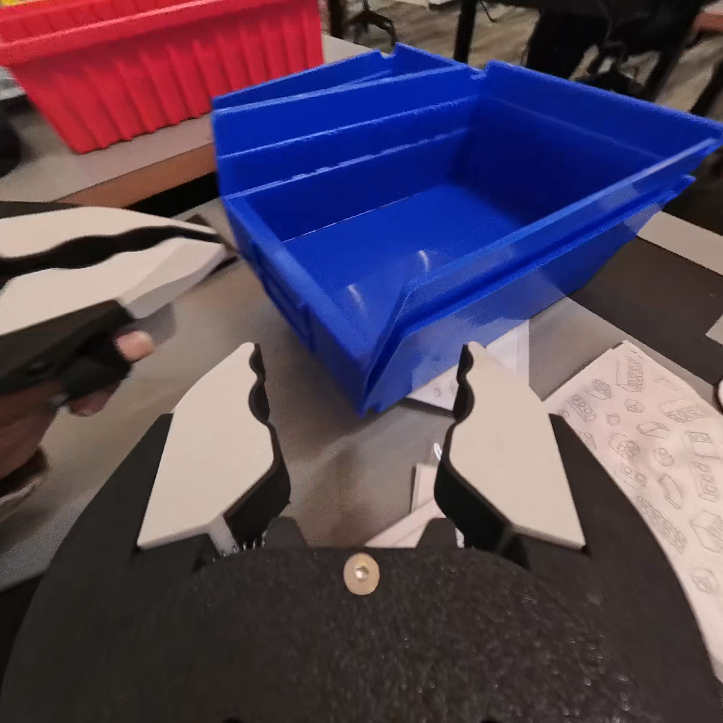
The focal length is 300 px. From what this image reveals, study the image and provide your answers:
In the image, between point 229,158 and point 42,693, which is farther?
point 229,158

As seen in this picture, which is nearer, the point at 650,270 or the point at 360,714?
the point at 360,714

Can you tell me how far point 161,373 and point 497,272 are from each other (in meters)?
0.289

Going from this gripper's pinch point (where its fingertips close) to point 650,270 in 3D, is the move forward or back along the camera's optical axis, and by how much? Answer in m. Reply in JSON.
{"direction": "forward", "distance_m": 0.167}

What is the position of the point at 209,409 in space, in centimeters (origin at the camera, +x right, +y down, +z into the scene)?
(-4.4, 1.4, 8.9)

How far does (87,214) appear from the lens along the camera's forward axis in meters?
0.142

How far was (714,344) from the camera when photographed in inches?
10.28

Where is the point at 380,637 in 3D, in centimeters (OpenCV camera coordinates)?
(0.3, 3.9, 4.3)

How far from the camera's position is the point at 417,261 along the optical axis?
0.283 meters

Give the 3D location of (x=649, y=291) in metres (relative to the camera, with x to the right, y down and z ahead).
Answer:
(0.282, -0.068, 0.297)

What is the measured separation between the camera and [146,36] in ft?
1.154

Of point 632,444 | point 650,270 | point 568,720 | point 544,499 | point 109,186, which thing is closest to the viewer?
point 568,720

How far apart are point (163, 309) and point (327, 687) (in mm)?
169

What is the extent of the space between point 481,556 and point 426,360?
0.455 ft

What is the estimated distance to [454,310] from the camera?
5.74 inches

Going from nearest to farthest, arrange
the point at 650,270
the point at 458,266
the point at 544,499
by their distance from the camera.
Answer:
the point at 544,499, the point at 458,266, the point at 650,270

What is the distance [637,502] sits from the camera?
186 mm

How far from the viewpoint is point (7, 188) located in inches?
14.06

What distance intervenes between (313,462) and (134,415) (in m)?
0.164

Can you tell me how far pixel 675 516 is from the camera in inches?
6.95

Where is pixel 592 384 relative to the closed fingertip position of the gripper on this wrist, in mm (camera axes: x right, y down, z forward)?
(178, 26, 89)

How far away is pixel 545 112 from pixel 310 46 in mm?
389

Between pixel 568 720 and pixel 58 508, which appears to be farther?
pixel 58 508

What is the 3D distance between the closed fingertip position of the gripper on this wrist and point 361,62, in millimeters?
488

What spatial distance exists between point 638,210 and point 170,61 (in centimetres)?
53.1

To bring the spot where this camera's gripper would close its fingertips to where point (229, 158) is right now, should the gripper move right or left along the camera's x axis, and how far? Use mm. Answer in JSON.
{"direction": "left", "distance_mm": 97}

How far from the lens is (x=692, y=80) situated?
7.209ft
